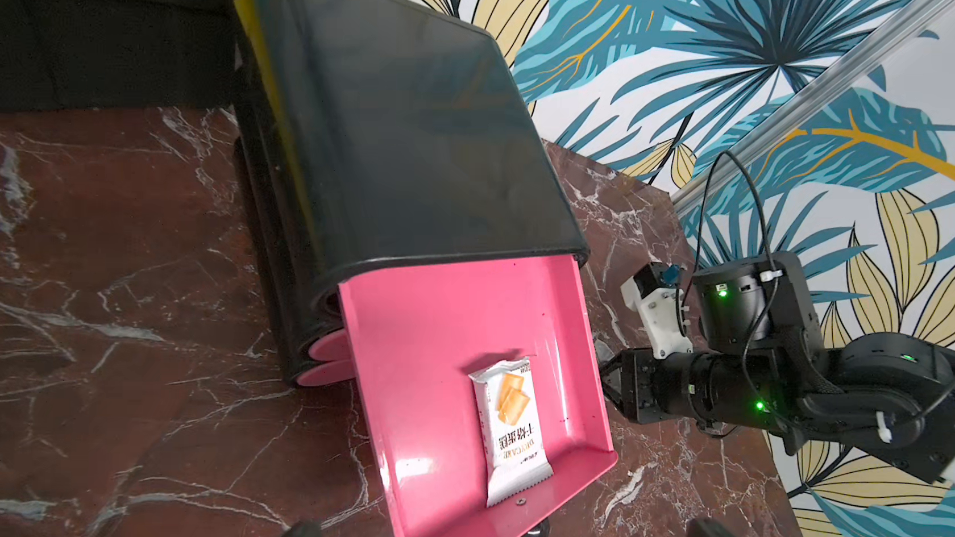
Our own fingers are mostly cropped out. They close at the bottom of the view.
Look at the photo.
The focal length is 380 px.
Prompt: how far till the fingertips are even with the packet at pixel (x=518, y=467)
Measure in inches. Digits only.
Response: 5.0

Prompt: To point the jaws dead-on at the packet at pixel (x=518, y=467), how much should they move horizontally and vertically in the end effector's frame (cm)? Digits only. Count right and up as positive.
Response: (1.0, -11.2)

